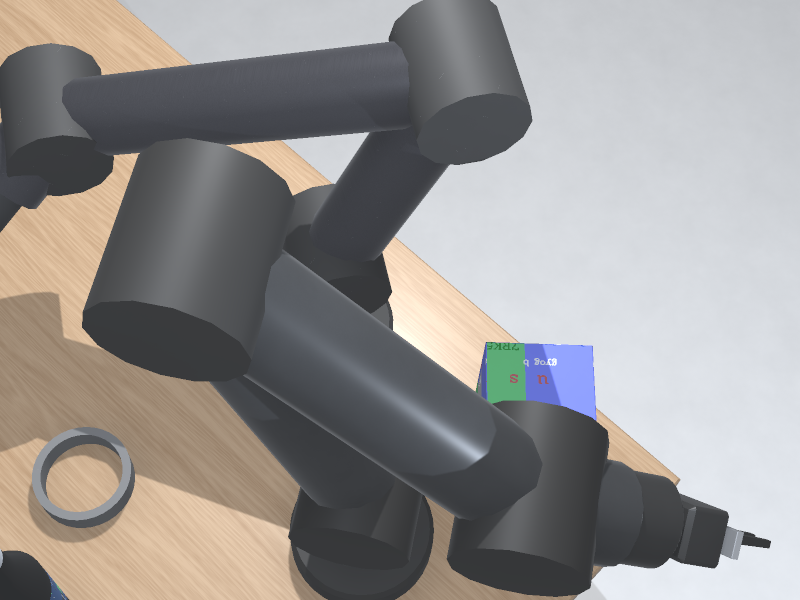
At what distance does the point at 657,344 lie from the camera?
78.87 inches

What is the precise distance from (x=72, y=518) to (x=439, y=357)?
0.386 metres

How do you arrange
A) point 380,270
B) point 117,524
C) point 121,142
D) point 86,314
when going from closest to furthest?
point 86,314, point 121,142, point 380,270, point 117,524

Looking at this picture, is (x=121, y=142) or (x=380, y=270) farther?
(x=380, y=270)

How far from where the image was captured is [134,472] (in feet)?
3.951

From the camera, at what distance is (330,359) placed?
2.506 feet

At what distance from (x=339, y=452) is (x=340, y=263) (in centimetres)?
21.7

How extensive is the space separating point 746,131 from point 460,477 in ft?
5.046

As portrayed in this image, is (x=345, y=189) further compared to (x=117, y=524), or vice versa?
(x=117, y=524)

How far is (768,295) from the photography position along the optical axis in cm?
205.0

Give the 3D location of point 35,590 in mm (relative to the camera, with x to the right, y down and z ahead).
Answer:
(-290, 231, 1004)

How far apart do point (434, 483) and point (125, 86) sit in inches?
16.50

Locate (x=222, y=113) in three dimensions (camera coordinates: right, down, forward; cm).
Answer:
(-13.7, -14.4, 97.7)

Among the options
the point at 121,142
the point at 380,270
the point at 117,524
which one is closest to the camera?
the point at 121,142

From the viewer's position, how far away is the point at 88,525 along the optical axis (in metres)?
1.176

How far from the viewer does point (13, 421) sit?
1.227 metres

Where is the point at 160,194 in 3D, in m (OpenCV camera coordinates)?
(-0.137, -0.060, 0.719)

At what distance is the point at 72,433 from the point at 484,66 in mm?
561

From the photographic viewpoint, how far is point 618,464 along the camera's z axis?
3.007 feet

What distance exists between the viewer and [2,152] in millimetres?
1040

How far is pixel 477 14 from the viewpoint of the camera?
92.1 cm

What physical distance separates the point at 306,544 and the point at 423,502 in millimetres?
161
